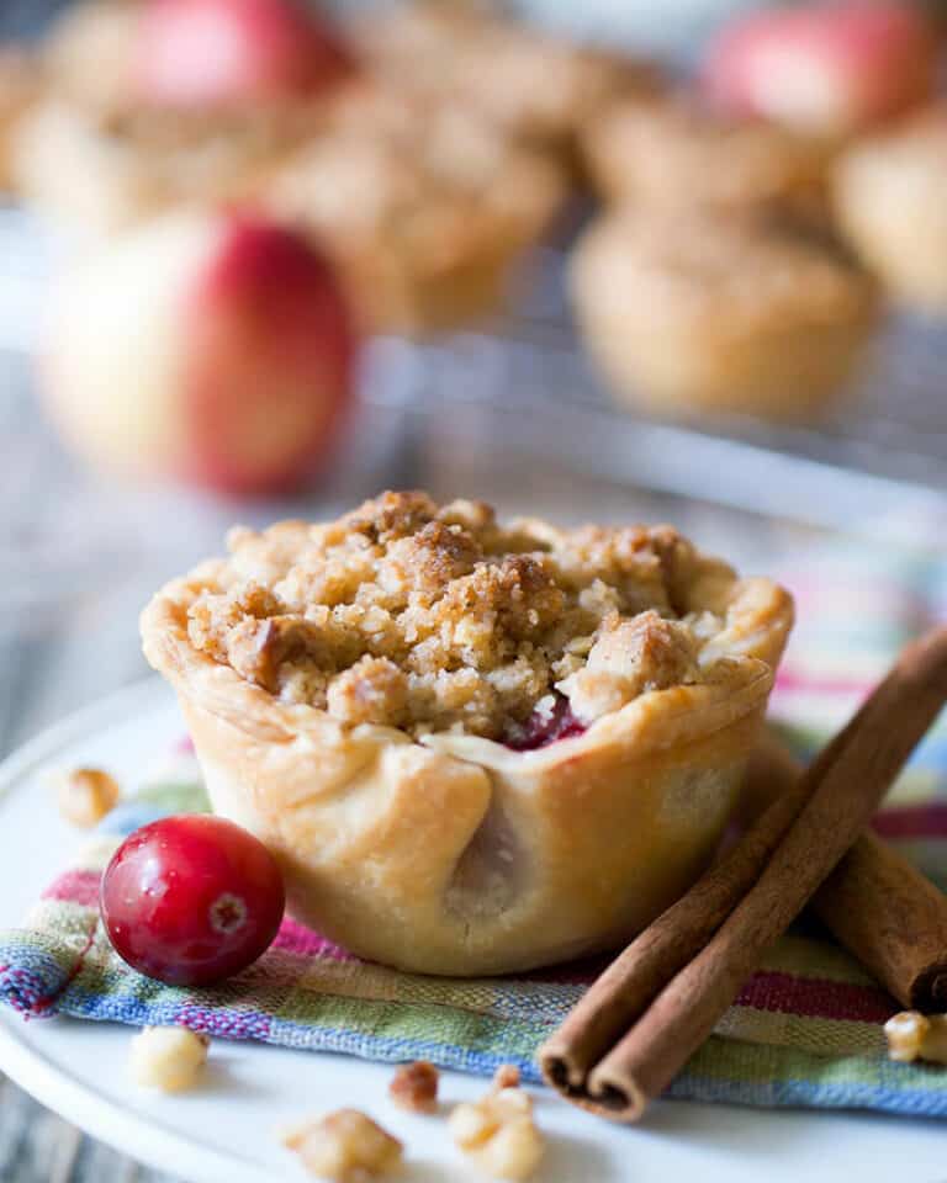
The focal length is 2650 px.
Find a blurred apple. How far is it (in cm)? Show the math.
Pixel: (202, 355)
Edge pixels: (49, 343), (353, 365)
Size in pixels = √((353 − 49)² + (365 − 343)²) = 305 px
Actual size ≈ 6.1 cm
Depth = focal length × actual size ÷ size in pixels = 2650 × 6.1 ÷ 305 = 53.0 cm
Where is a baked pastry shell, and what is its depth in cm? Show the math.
Pixel: (477, 806)
Edge pixels: (211, 796), (729, 806)
Size in pixels = √((729 − 211)² + (806 − 796)²) = 518 px
Actual size ≈ 5.7 cm
Depth = focal length × actual size ÷ size in pixels = 2650 × 5.7 ÷ 518 = 29.2 cm
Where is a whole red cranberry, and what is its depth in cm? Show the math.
Pixel: (191, 900)
Edge pixels: (102, 907), (282, 890)
Size in pixels = √((282 − 102)² + (907 − 890)²) = 181 px
Actual size ≈ 2.0 cm
Depth = focal length × actual size ÷ size in pixels = 2650 × 2.0 ÷ 181 = 29.3 cm
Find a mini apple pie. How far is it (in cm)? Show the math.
Pixel: (472, 720)
Edge pixels: (147, 656), (749, 749)
Size in pixels = √((749 − 147)² + (749 − 656)²) = 609 px
Actual size ≈ 6.8 cm
Depth = focal length × actual size ÷ size in pixels = 2650 × 6.8 ÷ 609 = 29.6 cm
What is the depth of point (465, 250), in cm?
56.7
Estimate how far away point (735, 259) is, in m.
0.543
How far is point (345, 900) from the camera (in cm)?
29.5
